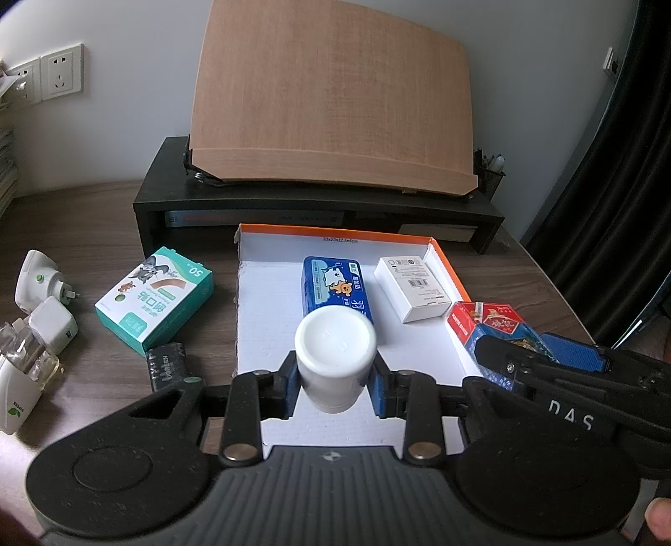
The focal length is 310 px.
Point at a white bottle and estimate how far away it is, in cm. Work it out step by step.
Pixel: (335, 357)
Edge pixels: (297, 364), (376, 354)
Apparent size = √((376 - 297)² + (364 - 354)²) = 80 px
Actual size ≈ 2.9 cm
Depth = focal length × actual size / apparent size = 310 × 2.9 / 80 = 11.2 cm
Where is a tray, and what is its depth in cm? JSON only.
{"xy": [335, 235], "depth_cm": 34.0}
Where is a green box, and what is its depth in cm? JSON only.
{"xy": [155, 298], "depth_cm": 24.3}
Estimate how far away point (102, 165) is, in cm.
38.8
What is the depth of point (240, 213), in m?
0.364
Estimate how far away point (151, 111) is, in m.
0.363
